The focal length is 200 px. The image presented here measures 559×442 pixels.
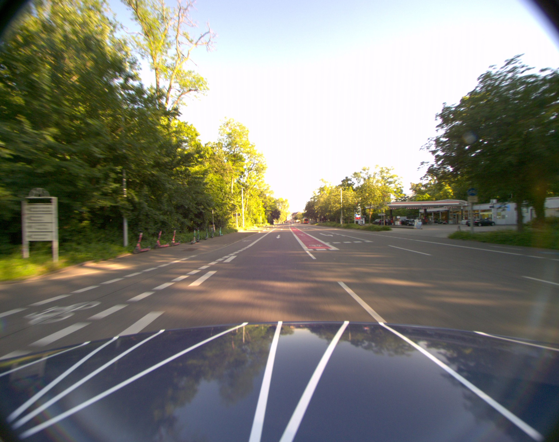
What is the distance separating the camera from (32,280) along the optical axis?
6.13 metres

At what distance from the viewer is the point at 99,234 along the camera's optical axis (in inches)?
394

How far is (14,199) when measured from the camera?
720 centimetres

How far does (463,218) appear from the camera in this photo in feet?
145

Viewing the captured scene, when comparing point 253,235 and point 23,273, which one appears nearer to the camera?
point 23,273

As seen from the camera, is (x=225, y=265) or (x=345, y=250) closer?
(x=225, y=265)

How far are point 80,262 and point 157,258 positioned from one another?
106 inches

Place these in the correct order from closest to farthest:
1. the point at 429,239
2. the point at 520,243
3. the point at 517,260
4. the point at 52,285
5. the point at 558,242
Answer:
the point at 52,285, the point at 517,260, the point at 558,242, the point at 520,243, the point at 429,239

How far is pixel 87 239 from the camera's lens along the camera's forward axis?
9476 mm

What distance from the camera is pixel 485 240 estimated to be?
12199 mm

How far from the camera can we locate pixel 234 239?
65.0ft

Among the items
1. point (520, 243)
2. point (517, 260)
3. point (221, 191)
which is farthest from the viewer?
point (221, 191)

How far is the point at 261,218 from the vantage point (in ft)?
212

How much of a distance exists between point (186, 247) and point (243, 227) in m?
24.8

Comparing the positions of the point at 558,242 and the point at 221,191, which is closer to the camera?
the point at 558,242

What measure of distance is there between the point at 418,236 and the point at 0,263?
25294mm

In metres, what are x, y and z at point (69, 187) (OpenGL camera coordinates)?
(-8.53, 1.46, -7.91)

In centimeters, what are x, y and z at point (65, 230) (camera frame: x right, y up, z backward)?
(-1043, -37, -953)

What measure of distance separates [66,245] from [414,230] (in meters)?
31.5

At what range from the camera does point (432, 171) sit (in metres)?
12.2

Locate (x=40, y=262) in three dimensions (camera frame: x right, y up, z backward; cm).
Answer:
(-812, -133, -665)

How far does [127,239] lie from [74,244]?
2.11 metres

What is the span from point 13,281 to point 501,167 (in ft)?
68.8
